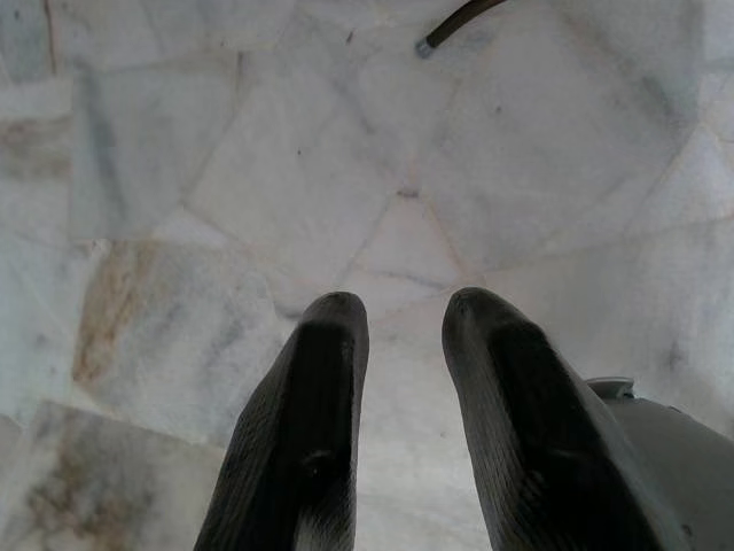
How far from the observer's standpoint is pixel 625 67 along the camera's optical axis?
65.0 centimetres

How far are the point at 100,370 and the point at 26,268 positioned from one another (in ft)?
0.838

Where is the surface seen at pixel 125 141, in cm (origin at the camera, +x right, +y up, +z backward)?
(-45.2, 24.8, -85.2)

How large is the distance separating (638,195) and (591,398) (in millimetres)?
670

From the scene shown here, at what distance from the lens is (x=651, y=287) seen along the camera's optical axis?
62.5 cm

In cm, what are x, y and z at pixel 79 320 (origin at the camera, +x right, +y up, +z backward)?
(-53.1, -8.1, -84.3)

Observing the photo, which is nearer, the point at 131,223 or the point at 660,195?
the point at 660,195

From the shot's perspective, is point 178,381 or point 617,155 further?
point 178,381

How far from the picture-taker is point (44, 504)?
84.2 cm

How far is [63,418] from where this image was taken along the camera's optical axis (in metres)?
0.840

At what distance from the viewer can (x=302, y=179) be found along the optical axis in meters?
0.754

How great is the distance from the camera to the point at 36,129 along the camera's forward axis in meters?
0.891

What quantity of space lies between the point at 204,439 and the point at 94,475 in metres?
0.238

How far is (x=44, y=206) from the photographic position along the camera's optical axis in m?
0.878

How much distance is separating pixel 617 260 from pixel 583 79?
0.862 feet

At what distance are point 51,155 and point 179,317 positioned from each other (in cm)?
42.3

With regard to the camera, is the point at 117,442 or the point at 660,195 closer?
the point at 660,195

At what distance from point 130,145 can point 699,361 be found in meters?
0.974

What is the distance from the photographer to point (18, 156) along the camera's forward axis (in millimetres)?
896

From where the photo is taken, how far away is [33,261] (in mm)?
875

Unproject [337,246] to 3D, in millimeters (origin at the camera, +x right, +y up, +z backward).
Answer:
(-51, 47, -725)
